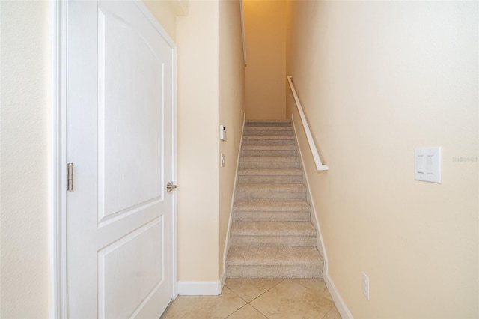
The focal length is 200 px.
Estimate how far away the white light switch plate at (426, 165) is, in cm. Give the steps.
Edges: (427, 147), (427, 182)
Physical size ≈ 12.0 cm
Size in pixels = 182 − 147 = 35 px
Distance from the camera = focal length × physical size ÷ size in pixels = 200 × 12.0 ÷ 35 = 68.6 cm
